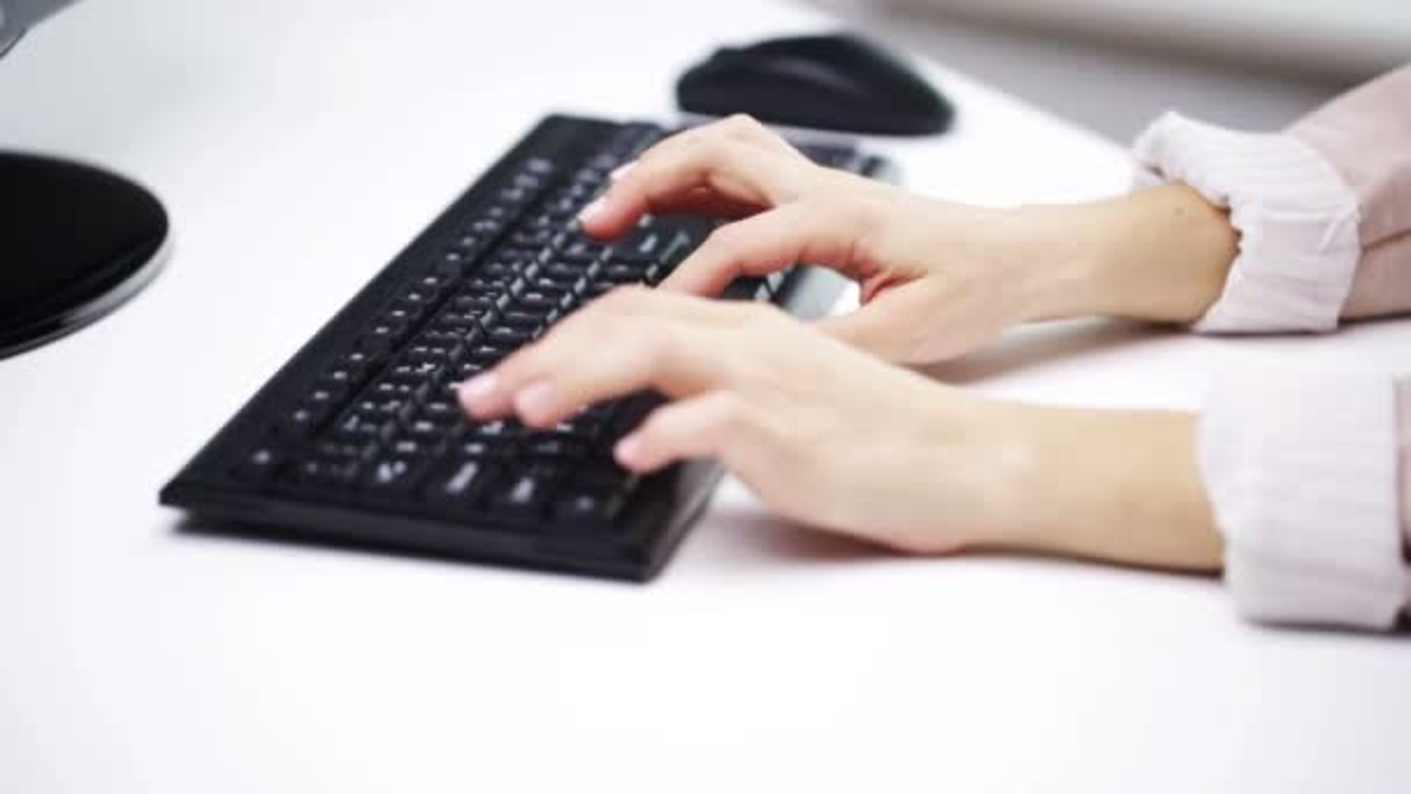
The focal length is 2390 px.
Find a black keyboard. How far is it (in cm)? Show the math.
Location: (453, 326)
Opposite edges: (189, 528), (857, 152)
Span in pixels = √((857 − 189)² + (528 − 152)²) = 767 px
True span ≈ 26.4 cm
Distance = focal length × true span ÷ span in pixels = 2390 × 26.4 ÷ 767 = 82.3 cm
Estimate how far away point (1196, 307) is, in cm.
93.3
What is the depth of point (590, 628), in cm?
75.9
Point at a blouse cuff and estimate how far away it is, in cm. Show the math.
Location: (1265, 221)
Opposite edges: (1177, 114), (1335, 326)
Span in pixels = √((1335 − 1177)² + (326 − 114)²) = 264 px
True span ≈ 10.2 cm
Distance = focal length × true span ÷ span in pixels = 2390 × 10.2 ÷ 264 = 92.3 cm
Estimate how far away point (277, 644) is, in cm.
75.9
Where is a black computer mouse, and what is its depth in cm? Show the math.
Location: (815, 87)
Opposite edges: (683, 75), (950, 105)
Span in pixels = √((950 − 683)² + (105 − 75)²) = 269 px
True span ≈ 13.0 cm
Distance = focal length × true span ÷ span in pixels = 2390 × 13.0 ÷ 269 = 115.5 cm
